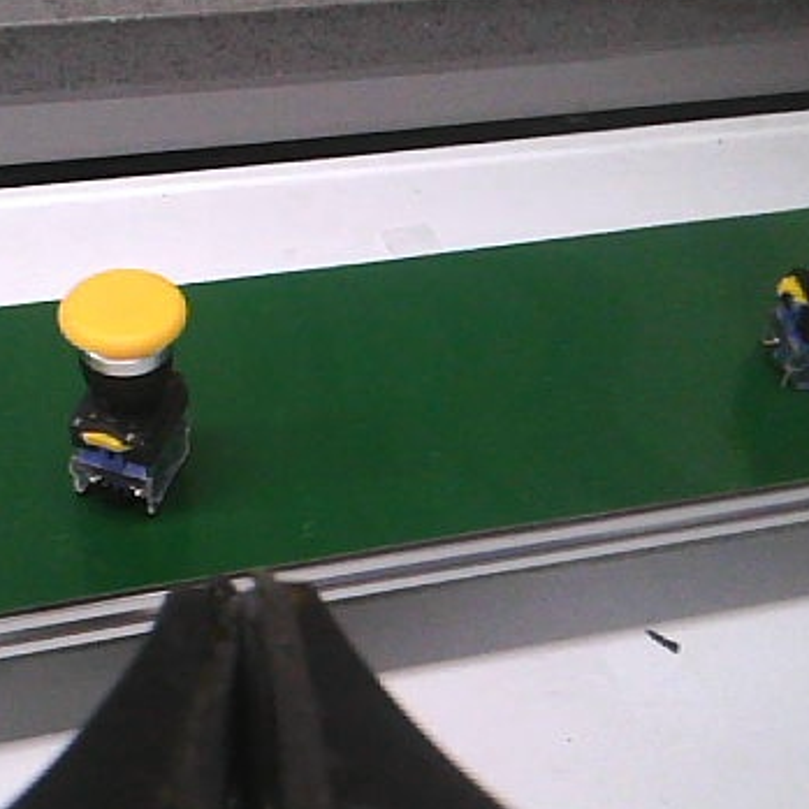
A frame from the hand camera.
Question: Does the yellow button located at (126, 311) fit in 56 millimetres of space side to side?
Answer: Yes.

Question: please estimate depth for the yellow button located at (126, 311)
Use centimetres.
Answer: The depth is 33.9 centimetres.

